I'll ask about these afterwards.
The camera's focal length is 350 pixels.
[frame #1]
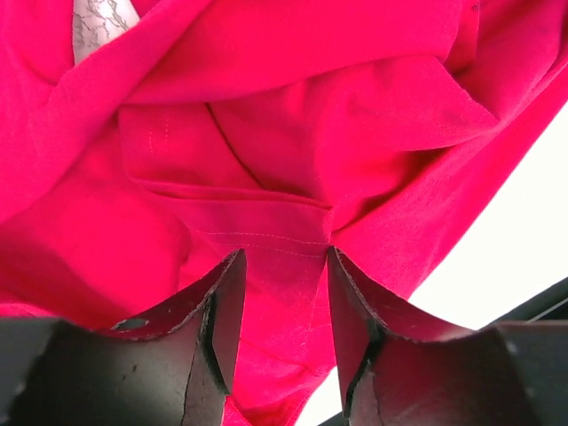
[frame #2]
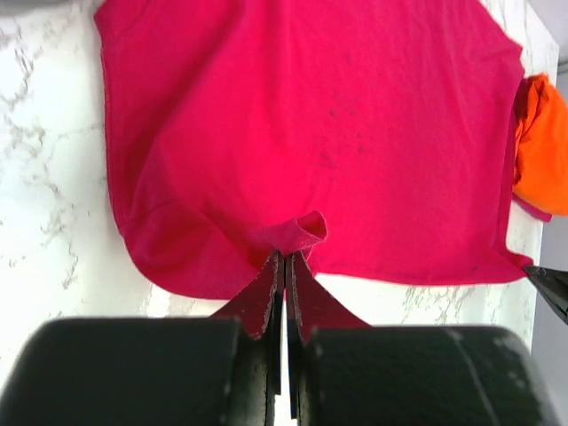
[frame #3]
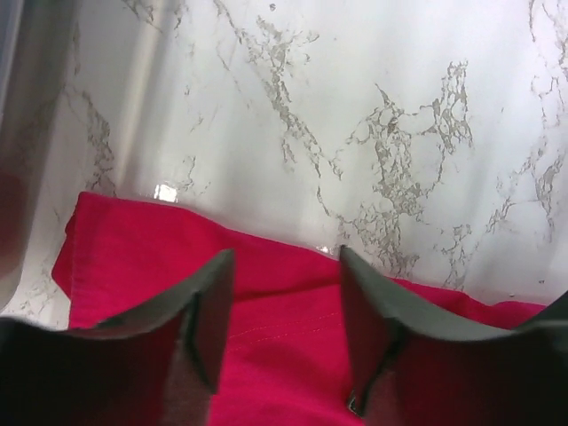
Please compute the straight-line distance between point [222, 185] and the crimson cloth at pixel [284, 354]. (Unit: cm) 9.7
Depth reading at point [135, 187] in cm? 17.9
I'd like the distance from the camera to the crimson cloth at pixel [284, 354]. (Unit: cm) 18.7
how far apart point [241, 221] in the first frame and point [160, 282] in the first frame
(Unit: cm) 8.2
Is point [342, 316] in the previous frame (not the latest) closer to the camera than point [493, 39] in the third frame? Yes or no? Yes
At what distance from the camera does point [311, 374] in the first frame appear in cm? 20.2
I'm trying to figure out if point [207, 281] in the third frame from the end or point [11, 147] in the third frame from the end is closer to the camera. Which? point [207, 281] in the third frame from the end
